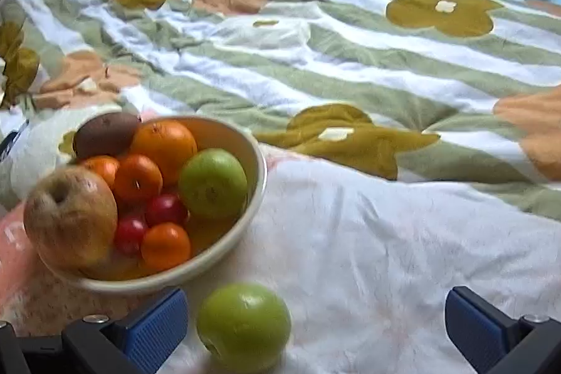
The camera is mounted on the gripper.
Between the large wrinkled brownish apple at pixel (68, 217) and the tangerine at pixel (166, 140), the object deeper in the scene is the tangerine.
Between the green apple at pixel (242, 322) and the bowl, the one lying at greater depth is the bowl.
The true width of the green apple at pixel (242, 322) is 0.055 m.
